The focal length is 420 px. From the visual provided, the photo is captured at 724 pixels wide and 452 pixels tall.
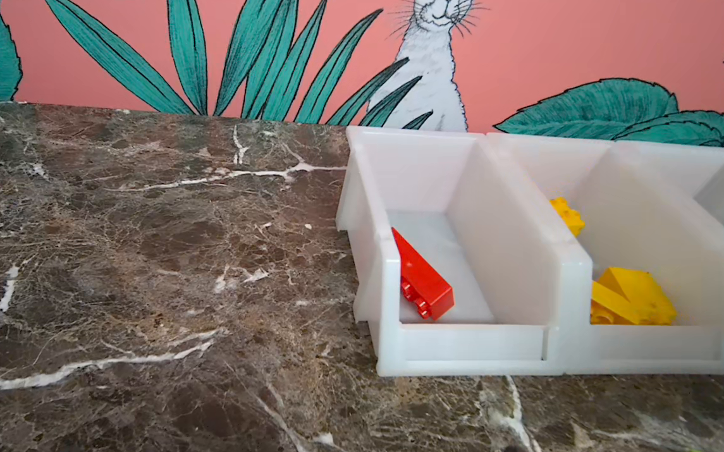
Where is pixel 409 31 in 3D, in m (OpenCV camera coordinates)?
(0.049, -0.206, 0.503)

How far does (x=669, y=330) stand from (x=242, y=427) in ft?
0.910

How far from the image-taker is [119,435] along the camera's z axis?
0.720 feet

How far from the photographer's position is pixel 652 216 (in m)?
0.376

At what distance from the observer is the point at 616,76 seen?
1.955 ft

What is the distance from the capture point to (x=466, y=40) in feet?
1.721

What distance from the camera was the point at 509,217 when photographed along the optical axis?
33.2cm

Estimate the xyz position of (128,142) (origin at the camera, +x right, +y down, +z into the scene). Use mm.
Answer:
(-242, -81, 404)

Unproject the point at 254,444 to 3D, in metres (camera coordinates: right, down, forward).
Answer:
(-0.063, 0.117, 0.237)

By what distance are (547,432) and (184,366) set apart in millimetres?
232

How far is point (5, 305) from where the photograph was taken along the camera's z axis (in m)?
0.252

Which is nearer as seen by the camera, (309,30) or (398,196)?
(398,196)

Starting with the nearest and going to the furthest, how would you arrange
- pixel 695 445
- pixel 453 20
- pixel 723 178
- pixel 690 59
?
pixel 695 445
pixel 723 178
pixel 453 20
pixel 690 59

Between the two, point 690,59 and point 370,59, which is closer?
point 370,59

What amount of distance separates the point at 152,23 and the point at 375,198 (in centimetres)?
33.2

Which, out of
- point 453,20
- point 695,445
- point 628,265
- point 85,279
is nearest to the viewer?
point 85,279

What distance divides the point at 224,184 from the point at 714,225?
1.240 ft

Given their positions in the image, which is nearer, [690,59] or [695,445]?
[695,445]

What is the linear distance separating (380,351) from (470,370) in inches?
2.26

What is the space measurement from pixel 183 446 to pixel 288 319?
10.4 centimetres

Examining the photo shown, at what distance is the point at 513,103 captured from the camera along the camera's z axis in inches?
23.28

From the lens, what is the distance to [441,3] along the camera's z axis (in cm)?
49.2

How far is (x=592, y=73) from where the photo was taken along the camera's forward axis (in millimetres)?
586
